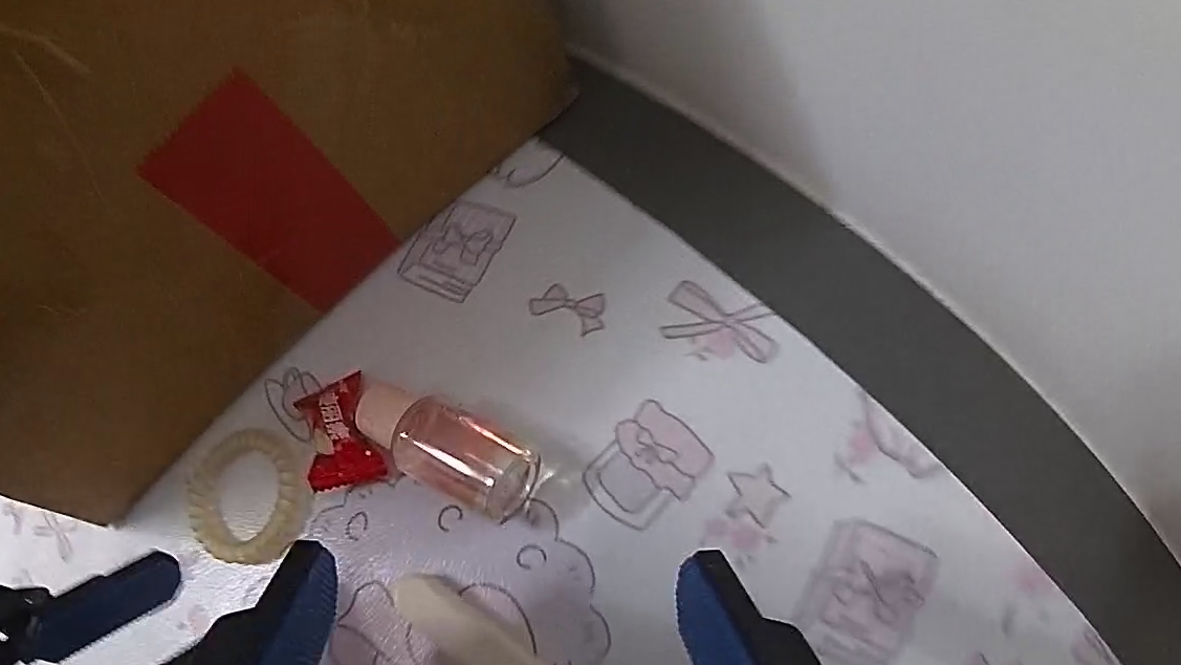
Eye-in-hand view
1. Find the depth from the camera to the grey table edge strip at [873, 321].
Approximately 18.0 cm.
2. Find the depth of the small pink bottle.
Approximately 19.3 cm.
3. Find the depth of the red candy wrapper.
Approximately 20.9 cm.
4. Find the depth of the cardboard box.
Approximately 15.0 cm.
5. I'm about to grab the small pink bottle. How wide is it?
I'd say 2.5 cm.
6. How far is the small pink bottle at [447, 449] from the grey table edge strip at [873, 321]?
Around 13.9 cm.
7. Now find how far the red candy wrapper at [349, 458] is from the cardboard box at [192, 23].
roughly 14.7 cm
